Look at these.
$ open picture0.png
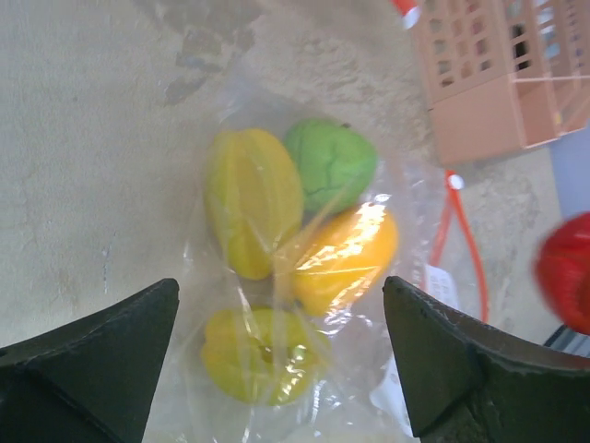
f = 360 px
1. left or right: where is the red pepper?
right
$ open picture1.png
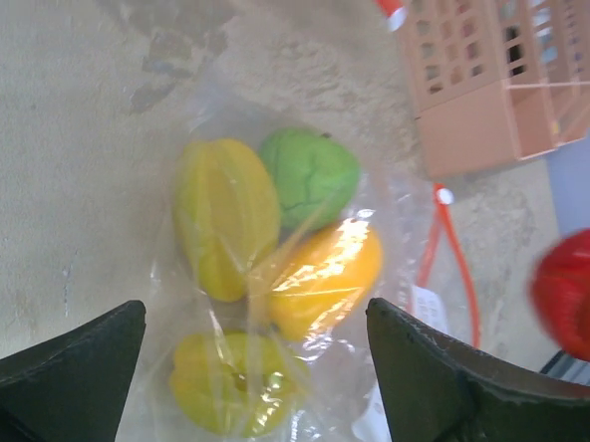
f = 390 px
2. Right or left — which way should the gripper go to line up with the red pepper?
right
